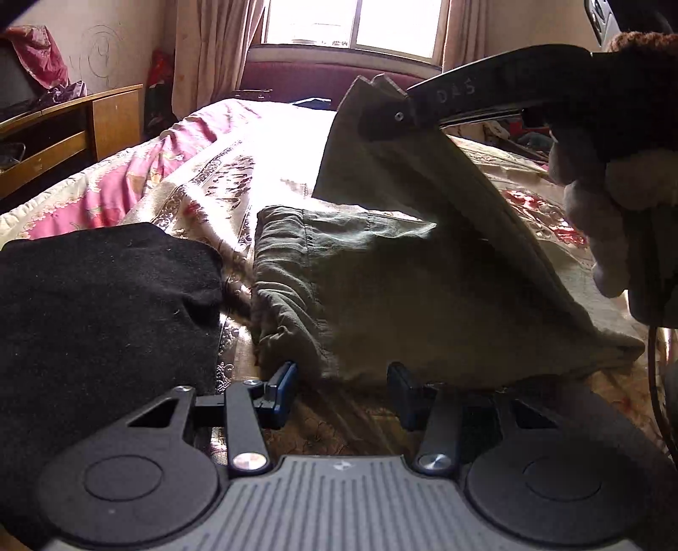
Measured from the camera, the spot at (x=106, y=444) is 2 inches away.
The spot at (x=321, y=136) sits 26 inches from the camera.
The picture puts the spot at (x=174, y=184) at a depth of 15 inches.
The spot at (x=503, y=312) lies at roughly 7 inches from the camera.
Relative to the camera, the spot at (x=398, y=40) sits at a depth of 71 inches.
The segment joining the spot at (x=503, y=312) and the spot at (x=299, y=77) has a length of 86 inches.
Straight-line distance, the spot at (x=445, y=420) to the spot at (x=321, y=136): 28 inches.
